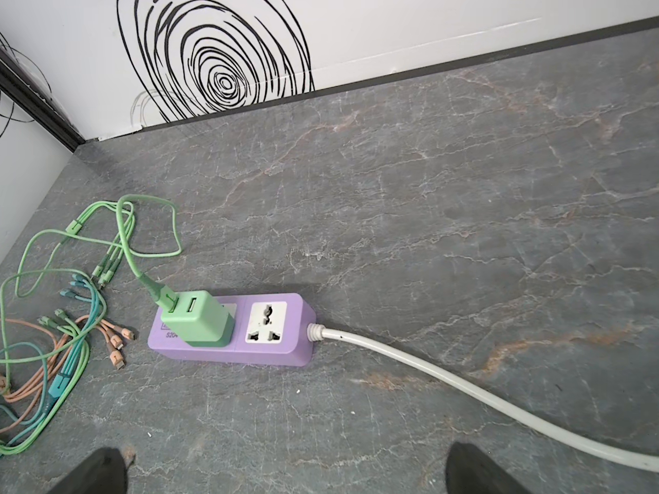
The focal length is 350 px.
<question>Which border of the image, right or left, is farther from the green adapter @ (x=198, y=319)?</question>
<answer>right</answer>
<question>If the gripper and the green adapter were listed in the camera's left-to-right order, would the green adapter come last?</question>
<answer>no</answer>
